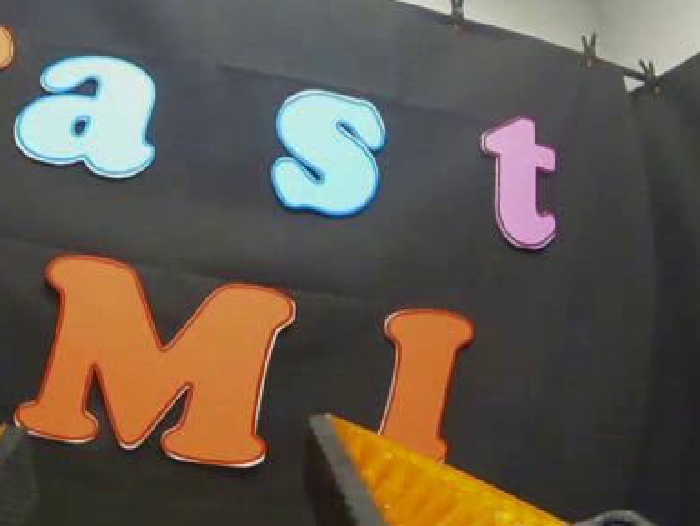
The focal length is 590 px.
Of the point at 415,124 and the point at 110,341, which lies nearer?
the point at 110,341

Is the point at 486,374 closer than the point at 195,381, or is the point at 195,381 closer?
the point at 195,381

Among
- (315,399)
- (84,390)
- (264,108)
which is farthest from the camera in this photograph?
(264,108)

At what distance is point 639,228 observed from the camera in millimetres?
1025

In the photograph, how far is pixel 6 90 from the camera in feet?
2.542

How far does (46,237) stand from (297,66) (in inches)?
21.55

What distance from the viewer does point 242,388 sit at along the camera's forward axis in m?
0.763

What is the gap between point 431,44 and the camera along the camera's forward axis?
1.092 m

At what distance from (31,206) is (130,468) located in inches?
17.74

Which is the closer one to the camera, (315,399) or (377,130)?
(315,399)

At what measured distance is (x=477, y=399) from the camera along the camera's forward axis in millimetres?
869

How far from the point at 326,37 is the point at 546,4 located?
1976 mm

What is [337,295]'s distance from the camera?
83.8cm

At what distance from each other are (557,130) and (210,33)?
2.345 ft

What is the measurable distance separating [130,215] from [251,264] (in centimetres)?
19.4

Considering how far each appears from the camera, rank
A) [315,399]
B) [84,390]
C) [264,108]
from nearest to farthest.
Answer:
1. [84,390]
2. [315,399]
3. [264,108]

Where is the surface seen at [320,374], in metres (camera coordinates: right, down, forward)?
(-0.033, 0.177, 0.805)

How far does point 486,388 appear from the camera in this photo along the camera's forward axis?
2.882 ft

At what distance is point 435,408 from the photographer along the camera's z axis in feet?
2.774

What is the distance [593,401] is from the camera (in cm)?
92.3

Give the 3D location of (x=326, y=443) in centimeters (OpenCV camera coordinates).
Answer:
(-0.3, 5.3, 14.5)

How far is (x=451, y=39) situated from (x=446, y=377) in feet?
2.477

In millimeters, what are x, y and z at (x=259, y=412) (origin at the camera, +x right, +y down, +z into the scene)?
(-111, 233, 764)
